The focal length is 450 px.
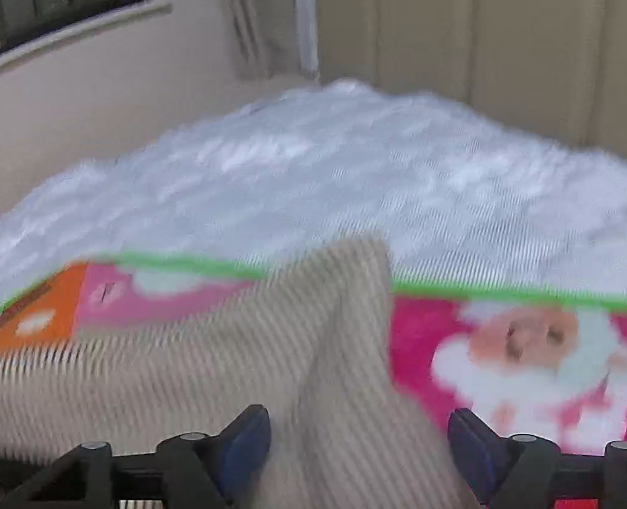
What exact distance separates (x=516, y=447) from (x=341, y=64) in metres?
0.779

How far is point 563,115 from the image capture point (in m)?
0.465

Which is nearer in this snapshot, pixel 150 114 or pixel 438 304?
pixel 438 304

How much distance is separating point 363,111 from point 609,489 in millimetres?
607

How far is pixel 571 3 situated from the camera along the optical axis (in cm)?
39.7

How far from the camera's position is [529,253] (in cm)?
31.4

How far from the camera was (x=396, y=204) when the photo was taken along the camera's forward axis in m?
0.391

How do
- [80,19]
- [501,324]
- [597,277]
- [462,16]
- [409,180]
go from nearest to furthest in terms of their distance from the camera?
[501,324]
[597,277]
[409,180]
[462,16]
[80,19]

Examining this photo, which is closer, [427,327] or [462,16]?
[427,327]

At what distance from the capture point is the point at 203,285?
0.319m

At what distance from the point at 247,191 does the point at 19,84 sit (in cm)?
123.6

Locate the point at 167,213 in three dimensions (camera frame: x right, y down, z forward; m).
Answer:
(-0.147, -0.044, 0.441)

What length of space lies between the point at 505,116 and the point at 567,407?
44.8 centimetres

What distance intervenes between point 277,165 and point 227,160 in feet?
0.242

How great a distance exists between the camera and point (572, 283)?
0.915ft

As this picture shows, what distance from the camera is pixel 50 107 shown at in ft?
4.071

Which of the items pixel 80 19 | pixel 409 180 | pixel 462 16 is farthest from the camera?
pixel 80 19

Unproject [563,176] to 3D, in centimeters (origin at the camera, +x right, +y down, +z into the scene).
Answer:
(24.6, -8.5, 40.0)

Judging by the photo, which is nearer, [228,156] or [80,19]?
[228,156]

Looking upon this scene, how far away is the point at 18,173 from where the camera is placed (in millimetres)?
1249

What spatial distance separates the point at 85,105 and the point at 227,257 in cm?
128.2

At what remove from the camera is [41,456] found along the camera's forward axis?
0.438 feet

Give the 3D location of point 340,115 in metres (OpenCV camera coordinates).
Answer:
(0.035, -0.194, 0.607)
